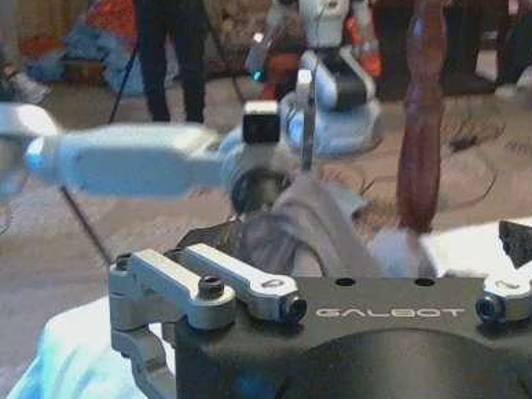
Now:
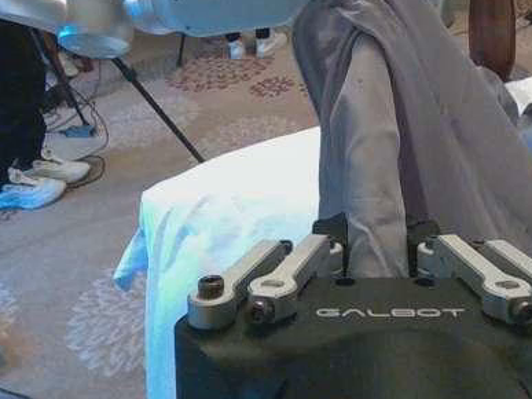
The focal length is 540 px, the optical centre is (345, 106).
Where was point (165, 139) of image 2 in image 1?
[73, 231]
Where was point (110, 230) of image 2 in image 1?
out of view
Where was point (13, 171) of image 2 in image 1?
out of view
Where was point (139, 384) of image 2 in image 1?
out of view
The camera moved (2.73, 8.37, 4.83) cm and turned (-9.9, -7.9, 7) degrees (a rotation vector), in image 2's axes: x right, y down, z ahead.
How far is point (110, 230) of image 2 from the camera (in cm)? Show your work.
Same point in image 1: out of view, so can't triangulate
Estimated depth ≈ 174.1 cm
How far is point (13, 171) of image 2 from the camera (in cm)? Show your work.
Same point in image 1: out of view, so can't triangulate
Estimated depth ≈ 190.3 cm
